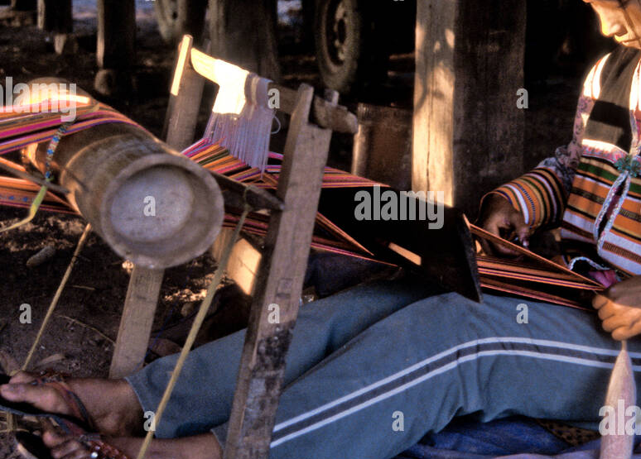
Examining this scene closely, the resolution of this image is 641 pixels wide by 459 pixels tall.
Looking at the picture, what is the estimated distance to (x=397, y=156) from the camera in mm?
2793

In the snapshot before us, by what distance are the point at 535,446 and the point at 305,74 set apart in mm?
5902

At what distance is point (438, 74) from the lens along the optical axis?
2438 mm

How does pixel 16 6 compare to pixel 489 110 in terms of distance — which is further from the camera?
pixel 16 6

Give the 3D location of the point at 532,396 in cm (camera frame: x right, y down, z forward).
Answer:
(51, 40, 211)

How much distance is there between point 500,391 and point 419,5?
42.6 inches

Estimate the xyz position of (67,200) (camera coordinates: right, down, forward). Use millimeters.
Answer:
(-498, -57, 1826)

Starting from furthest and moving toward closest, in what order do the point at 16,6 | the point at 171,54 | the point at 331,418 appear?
the point at 16,6
the point at 171,54
the point at 331,418

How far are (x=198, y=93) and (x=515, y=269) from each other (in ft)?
3.06

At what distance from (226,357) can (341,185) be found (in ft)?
1.62

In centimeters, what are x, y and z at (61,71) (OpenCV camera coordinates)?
(-206, -126, 742)

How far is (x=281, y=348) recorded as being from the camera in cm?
171

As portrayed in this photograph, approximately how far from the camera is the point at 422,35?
2.47m

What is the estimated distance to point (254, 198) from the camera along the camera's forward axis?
1.60 meters

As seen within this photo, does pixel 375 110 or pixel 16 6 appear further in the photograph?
pixel 16 6

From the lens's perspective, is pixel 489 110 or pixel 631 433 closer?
pixel 631 433

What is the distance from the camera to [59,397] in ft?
6.52

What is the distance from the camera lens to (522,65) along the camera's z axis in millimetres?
2535

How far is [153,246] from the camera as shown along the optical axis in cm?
152

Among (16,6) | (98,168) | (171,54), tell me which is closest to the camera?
(98,168)

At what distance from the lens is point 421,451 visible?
2.16 meters

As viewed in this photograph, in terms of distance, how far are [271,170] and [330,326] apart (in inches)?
15.6

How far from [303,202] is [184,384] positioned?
2.07 ft
